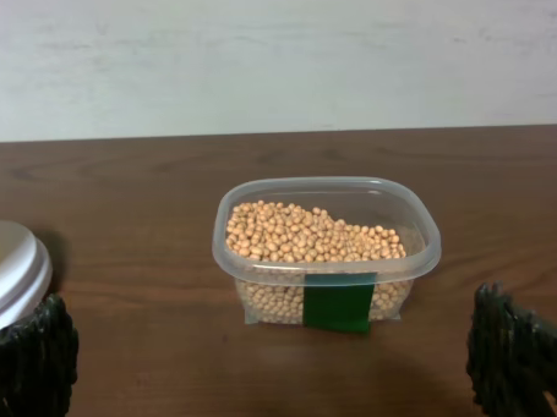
Should the TCP slide left or right to align with the white scale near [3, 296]? Tell me briefly. That's left.
please estimate depth for the white scale
(Unit: cm) Tell me briefly. The white scale sits about 28.4cm away.
